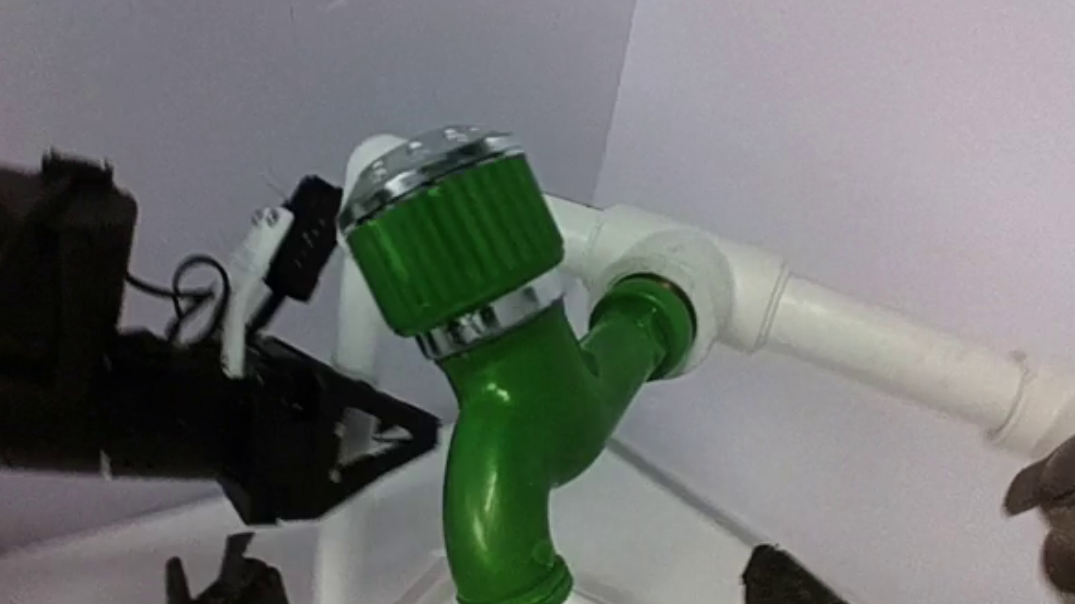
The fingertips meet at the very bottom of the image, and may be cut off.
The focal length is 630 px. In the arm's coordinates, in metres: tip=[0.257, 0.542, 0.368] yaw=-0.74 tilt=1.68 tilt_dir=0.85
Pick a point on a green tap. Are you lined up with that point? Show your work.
Green tap: at (487, 386)
Where the gripper would land if it went straight down: below the picture
Gap right in the picture ≈ -0.008 m
Gap up in the picture ≈ 0.049 m
Picture right, in the arm's axes = (cos(yaw), sin(yaw)) = (cos(-0.74), sin(-0.74)) = (0.738, -0.674)
Picture up, in the arm's axes = (-sin(yaw), cos(yaw)) = (0.674, 0.738)
Move = gap right · picture right + gap up · picture up = -0.008 · (0.738, -0.674) + 0.049 · (0.674, 0.738) = (0.027, 0.042) m
New position = tip + move = (0.257, 0.542) + (0.027, 0.042) = (0.284, 0.584) m
Distance to move = √(0.027² + 0.042²) = 0.050 m
Lined up (within 0.02 m)? 0.050 ≥ 0.02, so no
